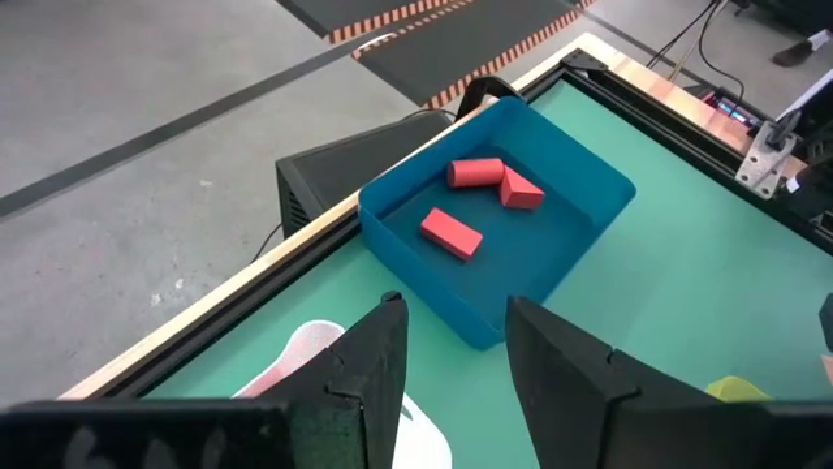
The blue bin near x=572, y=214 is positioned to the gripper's right.
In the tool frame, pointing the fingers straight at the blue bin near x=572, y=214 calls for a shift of 167 mm right and 87 mm down.
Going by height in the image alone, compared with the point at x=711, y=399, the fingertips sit higher.
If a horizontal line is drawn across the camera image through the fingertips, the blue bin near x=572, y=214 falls above it.
